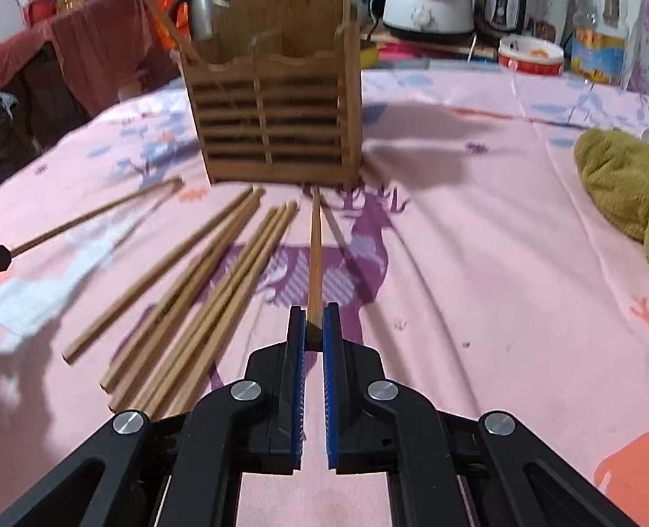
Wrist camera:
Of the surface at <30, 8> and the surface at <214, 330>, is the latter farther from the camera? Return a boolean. False
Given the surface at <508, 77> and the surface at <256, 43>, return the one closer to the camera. The surface at <256, 43>
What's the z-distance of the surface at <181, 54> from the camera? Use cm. 26.6 centimeters
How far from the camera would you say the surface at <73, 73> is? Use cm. 127.6 centimeters
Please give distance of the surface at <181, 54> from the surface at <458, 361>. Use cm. 30.8 centimeters
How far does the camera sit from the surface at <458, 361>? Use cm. 18.3 centimeters
